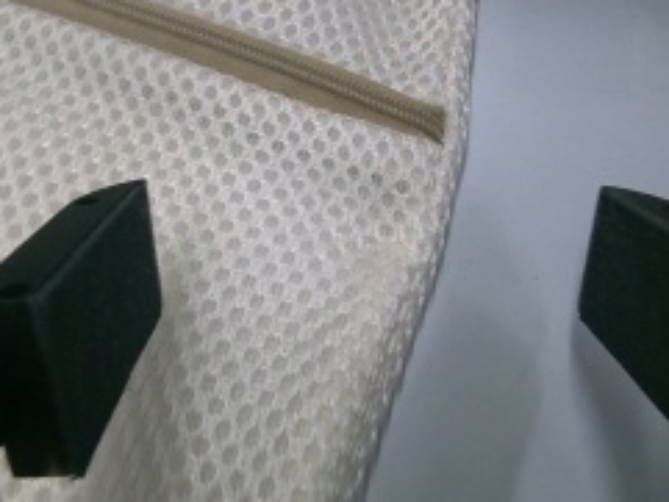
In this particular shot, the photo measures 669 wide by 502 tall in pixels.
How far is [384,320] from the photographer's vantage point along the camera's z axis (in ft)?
0.352

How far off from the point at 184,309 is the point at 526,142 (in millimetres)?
81

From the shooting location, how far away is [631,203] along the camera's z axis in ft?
0.306

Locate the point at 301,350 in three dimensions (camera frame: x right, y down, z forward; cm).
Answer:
(-0.6, 1.7, 10.4)

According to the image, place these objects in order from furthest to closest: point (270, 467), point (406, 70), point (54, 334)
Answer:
point (406, 70)
point (270, 467)
point (54, 334)

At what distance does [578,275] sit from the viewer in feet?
0.395

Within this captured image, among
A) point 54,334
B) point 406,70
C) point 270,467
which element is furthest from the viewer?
point 406,70

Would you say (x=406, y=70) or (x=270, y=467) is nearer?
(x=270, y=467)

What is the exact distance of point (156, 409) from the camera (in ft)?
0.328

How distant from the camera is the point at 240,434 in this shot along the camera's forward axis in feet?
0.322

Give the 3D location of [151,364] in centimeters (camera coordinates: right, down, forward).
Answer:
(-3.1, 1.9, 10.3)

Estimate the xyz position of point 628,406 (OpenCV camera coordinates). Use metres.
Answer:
(0.054, 0.028, 0.110)

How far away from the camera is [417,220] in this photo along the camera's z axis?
4.57 inches

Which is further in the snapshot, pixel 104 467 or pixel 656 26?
pixel 656 26

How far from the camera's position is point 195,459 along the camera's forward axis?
0.317ft

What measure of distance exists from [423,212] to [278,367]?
1.60 inches

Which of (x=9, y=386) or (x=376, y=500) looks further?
(x=376, y=500)

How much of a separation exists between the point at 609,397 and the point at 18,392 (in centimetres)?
9.7

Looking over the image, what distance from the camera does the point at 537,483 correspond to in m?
0.101

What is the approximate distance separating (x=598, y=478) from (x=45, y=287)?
9.3cm

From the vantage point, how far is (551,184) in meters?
0.129

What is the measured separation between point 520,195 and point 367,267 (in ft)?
0.129

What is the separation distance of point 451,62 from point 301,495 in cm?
9.4
